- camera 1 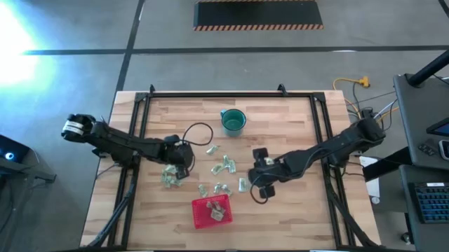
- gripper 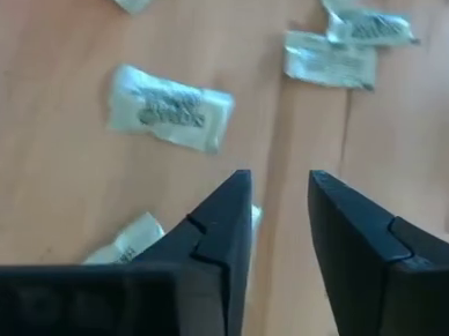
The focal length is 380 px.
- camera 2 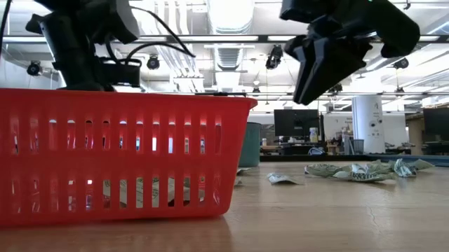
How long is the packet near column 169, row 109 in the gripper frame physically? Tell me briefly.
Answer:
That's around 61 millimetres.
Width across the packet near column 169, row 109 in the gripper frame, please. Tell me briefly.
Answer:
It measures about 30 millimetres.
